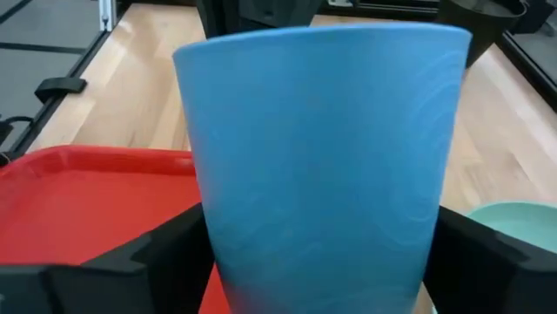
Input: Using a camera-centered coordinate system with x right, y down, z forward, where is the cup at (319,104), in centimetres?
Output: 0.7, -1.0, 5.2
